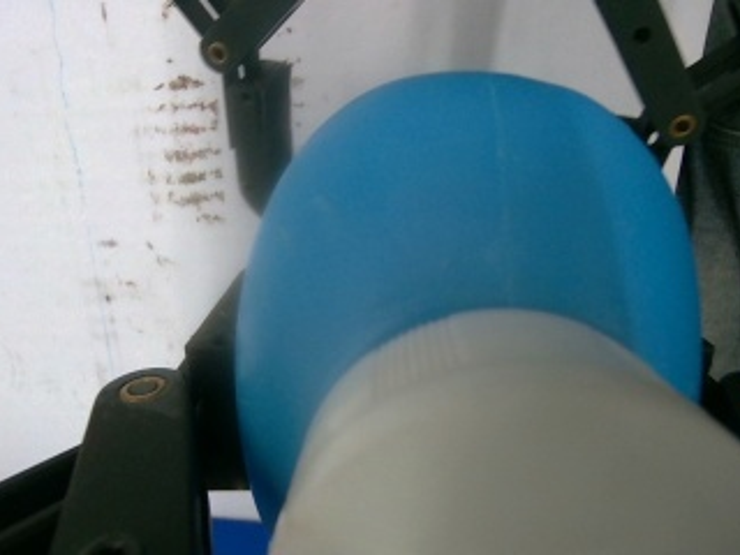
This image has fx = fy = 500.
Checking point (151,165) against the pale grey cap at pixel (533,452), the farther from the camera turns out to be point (151,165).
Seen from the camera, point (190,327) lies at a depth of 11.1 inches.
Seen from the camera, point (593,77) lies further off than point (620,331) by about 6.1 inches.
Point (10,267) lies at roughly 11.0 inches from the camera.
A straight line from point (620,331) to the pale grey cap at pixel (533,452) would be 1.2 inches long.
The distance of point (593,77) from point (151,165) is about 8.5 inches.
From where the picture was taken, point (607,243) is about 2.9 inches away.
The z-distance from the camera to point (484,320) is 2.7 inches.
